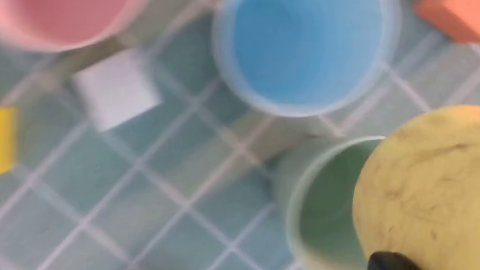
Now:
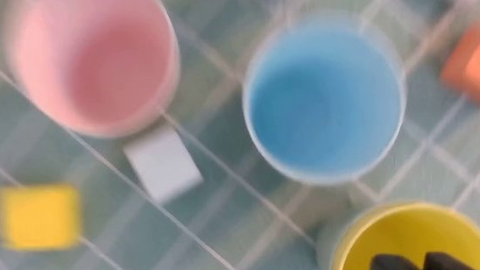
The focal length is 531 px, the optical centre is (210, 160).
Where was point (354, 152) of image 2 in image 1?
[328, 81]
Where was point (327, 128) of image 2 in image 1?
[297, 55]
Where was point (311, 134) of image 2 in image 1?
[280, 61]
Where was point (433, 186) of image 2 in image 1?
[396, 120]
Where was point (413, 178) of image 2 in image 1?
[378, 111]
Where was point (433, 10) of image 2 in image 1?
out of view
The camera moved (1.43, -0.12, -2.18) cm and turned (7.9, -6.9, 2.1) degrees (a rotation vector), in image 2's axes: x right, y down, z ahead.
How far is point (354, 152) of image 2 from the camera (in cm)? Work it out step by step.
Match in image 1: (328, 81)
Lens distortion: small
Corrected for the turn = (328, 81) rotated by (-7.9, 6.9, -2.1) degrees = (394, 148)
Parallax in x = 394 - 354 = 40 px
Pixels from centre = 394 - 210 = 184 px
Depth = (focal length × move right - pixels from centre × move ahead) / parallax = (531 × 1.43 - 184 × (-2.18)) / 40 = (759.33 - (-401.12)) / 40 = 1160.45 / 40 = 29.0 cm
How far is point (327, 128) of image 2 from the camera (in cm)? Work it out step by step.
Match in image 1: (297, 55)
Lens distortion: small
Corrected for the turn = (297, 55) rotated by (-7.9, 6.9, -2.1) degrees = (360, 123)
Parallax in x = 360 - 327 = 33 px
Pixels from centre = 360 - 210 = 150 px
Depth = (focal length × move right - pixels from centre × move ahead) / parallax = (531 × 1.43 - 150 × (-2.18)) / 33 = (759.33 - (-327)) / 33 = 1086.33 / 33 = 32.9 cm
